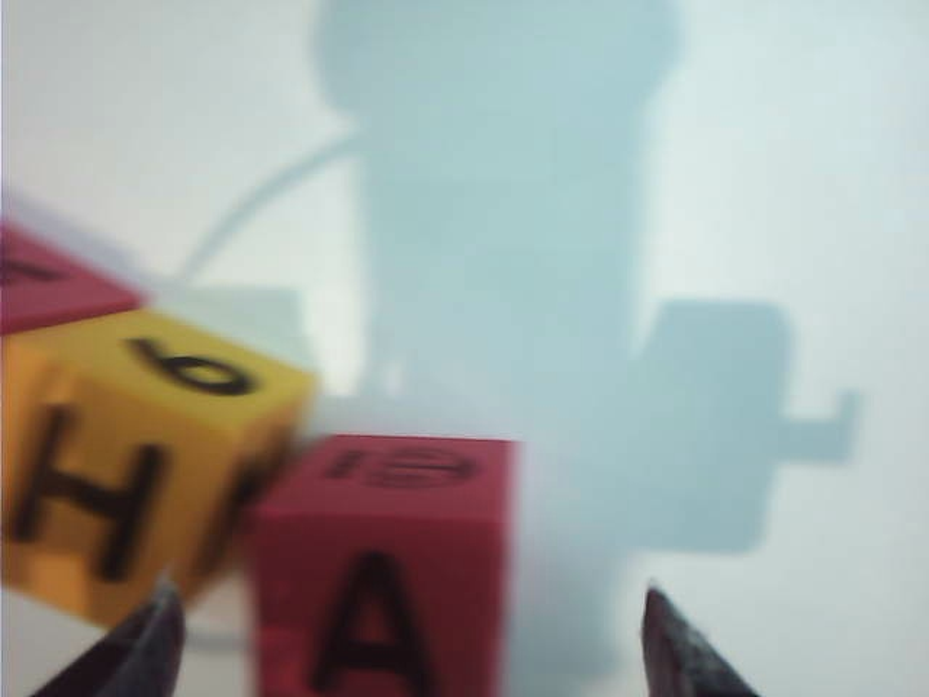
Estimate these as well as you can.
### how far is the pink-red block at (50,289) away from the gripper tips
110 mm.

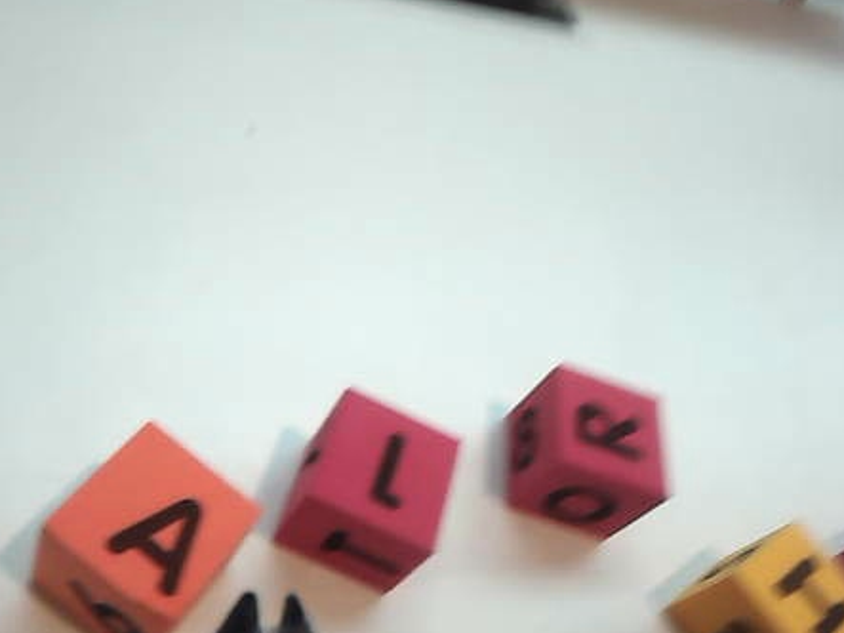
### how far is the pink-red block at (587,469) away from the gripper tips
281 mm.

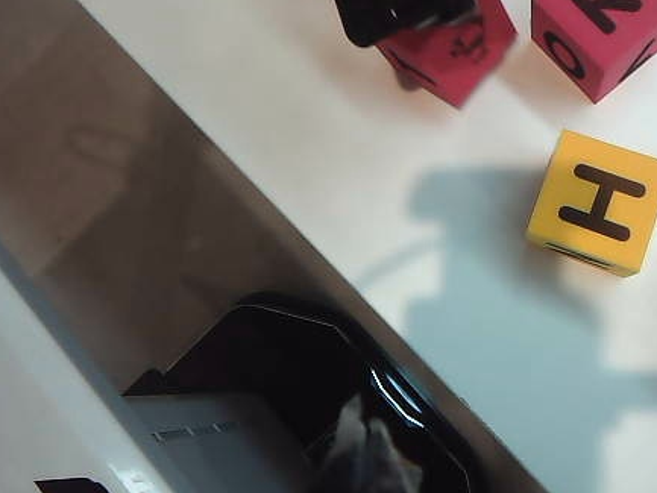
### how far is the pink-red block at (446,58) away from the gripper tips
256 mm.

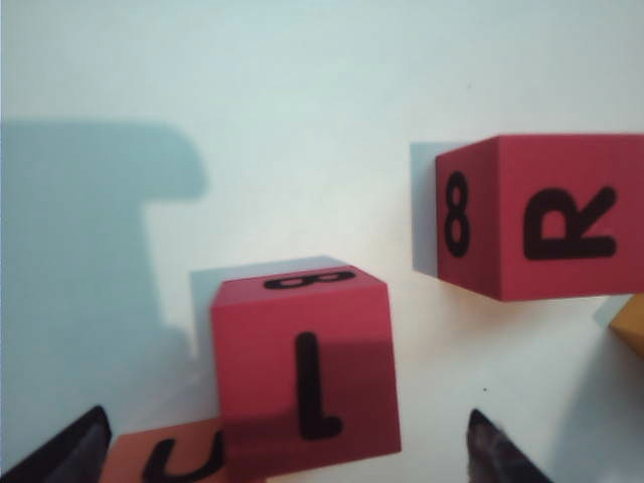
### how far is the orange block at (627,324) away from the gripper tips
162 mm.

